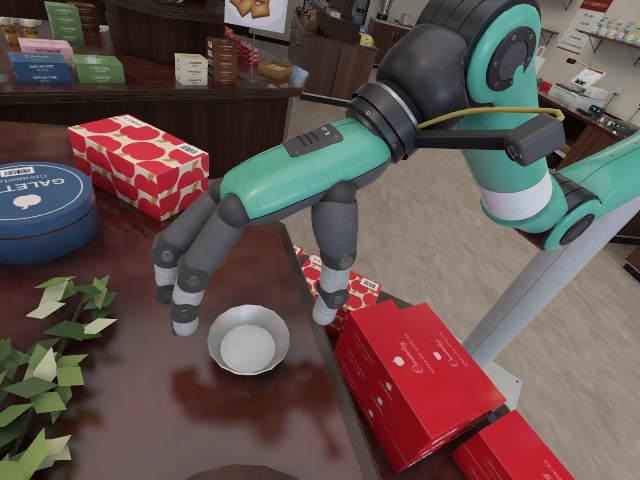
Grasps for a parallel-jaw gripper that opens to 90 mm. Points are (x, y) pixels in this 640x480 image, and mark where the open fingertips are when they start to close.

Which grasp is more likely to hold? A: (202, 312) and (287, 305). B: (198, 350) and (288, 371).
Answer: B

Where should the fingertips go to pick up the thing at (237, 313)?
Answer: [[200, 341], [295, 349]]

